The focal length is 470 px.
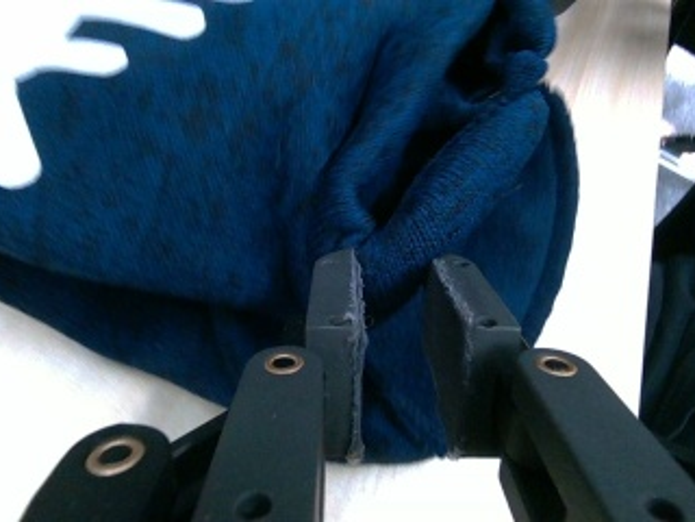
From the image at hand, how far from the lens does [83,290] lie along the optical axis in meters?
0.123

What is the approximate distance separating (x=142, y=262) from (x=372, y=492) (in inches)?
3.63

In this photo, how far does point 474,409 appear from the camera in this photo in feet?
0.242

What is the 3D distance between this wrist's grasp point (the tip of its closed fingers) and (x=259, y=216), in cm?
3.9

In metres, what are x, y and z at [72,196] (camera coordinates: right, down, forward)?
(-0.062, -0.015, 0.107)

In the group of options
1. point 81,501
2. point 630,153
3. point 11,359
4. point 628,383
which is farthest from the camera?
point 630,153

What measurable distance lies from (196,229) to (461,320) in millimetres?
70

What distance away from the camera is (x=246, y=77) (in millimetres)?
136

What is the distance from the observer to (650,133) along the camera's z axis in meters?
0.237

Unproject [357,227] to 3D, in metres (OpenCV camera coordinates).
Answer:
(0.002, -0.007, 0.105)

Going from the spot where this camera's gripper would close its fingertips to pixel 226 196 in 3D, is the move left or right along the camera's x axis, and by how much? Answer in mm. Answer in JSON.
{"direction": "left", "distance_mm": 41}

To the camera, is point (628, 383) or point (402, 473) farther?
point (628, 383)

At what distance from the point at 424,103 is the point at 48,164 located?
0.098 metres

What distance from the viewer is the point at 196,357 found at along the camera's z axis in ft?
0.412

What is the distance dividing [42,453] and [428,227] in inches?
4.55

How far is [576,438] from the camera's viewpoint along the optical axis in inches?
2.17

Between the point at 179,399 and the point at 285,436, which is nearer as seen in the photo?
the point at 285,436

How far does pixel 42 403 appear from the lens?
12.8 centimetres

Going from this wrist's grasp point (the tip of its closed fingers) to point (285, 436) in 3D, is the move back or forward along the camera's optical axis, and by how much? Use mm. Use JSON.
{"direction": "back", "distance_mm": 57}

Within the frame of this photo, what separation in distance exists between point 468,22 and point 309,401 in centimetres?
12.8

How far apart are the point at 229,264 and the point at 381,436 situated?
5.7cm

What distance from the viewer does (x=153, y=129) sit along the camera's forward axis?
0.399 feet

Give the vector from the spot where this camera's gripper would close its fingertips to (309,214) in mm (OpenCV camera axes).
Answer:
(-20, -19, 6)

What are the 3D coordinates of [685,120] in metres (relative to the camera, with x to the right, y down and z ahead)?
(0.951, -0.395, 1.312)

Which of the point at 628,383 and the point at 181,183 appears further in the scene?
the point at 628,383

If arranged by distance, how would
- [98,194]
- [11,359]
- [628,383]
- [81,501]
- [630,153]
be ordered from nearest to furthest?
[81,501] < [98,194] < [11,359] < [628,383] < [630,153]

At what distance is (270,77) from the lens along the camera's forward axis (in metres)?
0.137
